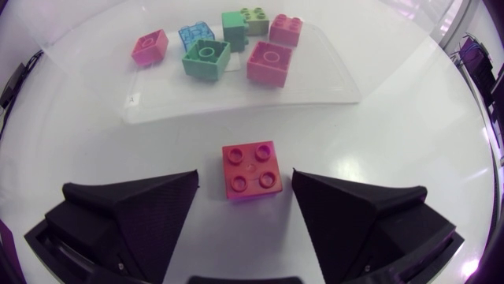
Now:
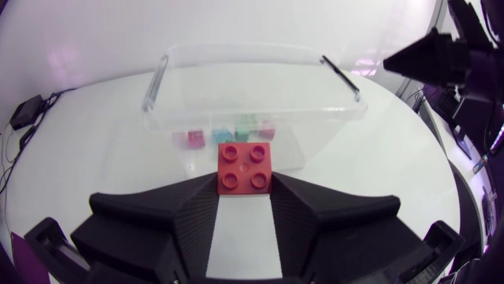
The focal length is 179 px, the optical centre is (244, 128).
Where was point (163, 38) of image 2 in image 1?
out of view
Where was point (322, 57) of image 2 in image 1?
out of view
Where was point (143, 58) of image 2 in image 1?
out of view
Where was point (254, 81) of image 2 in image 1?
out of view
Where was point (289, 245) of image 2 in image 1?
on the gripper
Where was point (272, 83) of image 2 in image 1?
out of view
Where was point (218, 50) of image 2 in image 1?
out of view
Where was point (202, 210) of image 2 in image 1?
on the gripper
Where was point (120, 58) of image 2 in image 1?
out of view
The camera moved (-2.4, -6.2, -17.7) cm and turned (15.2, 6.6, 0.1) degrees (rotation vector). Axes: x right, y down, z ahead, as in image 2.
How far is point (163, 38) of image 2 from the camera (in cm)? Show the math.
In image 1: out of view, so can't triangulate
Depth ~ 46.3 cm
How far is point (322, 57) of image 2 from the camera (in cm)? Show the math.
In image 1: out of view, so can't triangulate
Depth ~ 28.6 cm
